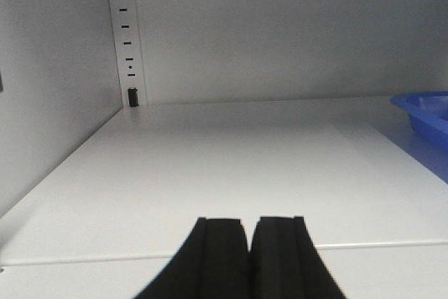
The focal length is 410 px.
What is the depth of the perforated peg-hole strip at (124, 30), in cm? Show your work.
True size ≈ 3.0 cm
Endpoints: (113, 32), (137, 29)
Size in pixels = √((137 - 113)² + (32 - 29)²) = 24 px
Depth = focal length × true size / size in pixels = 410 × 3.0 / 24 = 51.2 cm
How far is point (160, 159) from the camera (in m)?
0.352
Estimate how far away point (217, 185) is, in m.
0.298
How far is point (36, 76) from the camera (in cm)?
32.1
